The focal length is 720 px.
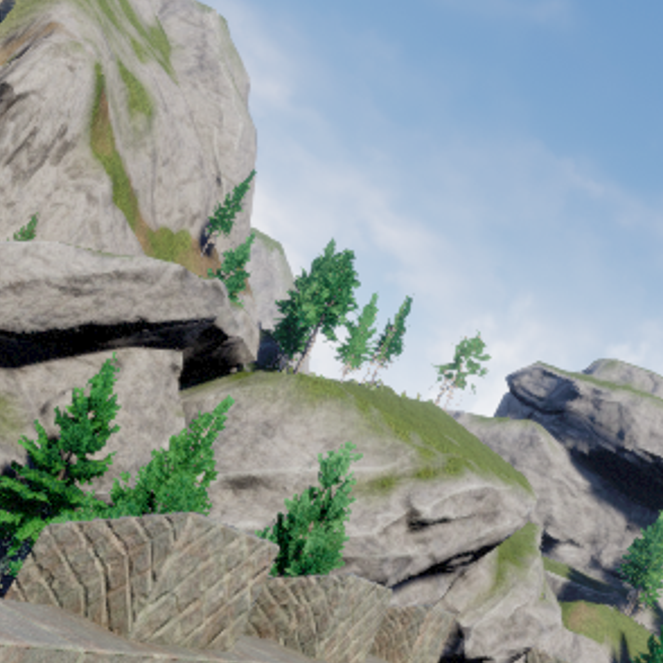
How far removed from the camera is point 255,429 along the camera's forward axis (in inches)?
1868

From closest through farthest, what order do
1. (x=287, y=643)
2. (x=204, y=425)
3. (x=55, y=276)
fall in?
(x=287, y=643) < (x=204, y=425) < (x=55, y=276)

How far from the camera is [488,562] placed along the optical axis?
5802cm

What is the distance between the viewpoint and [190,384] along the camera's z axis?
5354 centimetres

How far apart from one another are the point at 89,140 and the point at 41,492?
131 ft

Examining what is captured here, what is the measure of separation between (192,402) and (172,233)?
30444 millimetres

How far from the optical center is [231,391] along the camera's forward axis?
48699mm

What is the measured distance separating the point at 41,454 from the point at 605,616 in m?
55.2

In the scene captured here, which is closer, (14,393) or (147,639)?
(147,639)

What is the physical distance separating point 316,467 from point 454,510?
9.64 meters

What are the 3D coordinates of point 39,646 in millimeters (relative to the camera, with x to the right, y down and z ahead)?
(-1607, 1820, 4370)

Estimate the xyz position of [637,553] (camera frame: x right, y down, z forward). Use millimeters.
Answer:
(32583, 23803, 70182)

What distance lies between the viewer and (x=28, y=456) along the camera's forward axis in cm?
4109

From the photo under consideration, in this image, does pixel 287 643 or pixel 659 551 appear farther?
pixel 659 551

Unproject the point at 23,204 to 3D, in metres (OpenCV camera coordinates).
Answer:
(-21.96, -8.90, 62.02)

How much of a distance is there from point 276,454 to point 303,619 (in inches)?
1517

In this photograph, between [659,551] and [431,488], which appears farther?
[659,551]

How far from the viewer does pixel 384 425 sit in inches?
1999

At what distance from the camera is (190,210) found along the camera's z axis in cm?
7750

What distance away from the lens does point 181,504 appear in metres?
17.7

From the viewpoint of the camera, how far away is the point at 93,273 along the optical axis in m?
43.5

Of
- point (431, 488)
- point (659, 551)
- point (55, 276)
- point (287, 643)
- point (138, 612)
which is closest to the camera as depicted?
point (138, 612)

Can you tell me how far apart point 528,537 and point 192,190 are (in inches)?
1900
